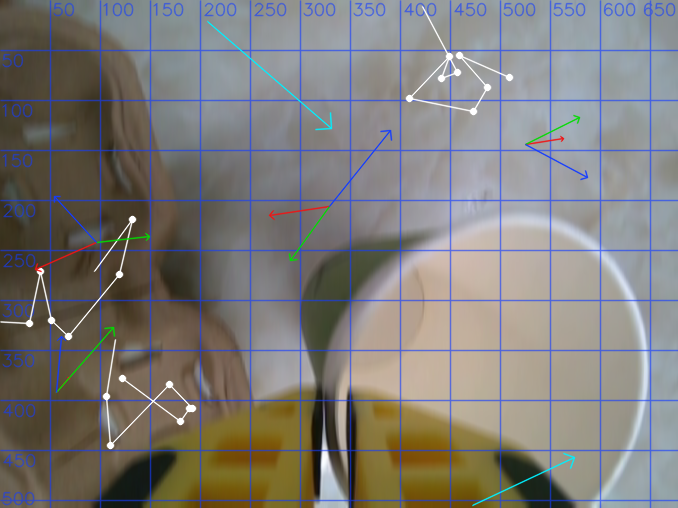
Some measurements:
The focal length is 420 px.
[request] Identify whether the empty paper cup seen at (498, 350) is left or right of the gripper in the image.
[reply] right
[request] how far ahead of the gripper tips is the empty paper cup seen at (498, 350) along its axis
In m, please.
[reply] 0.053 m
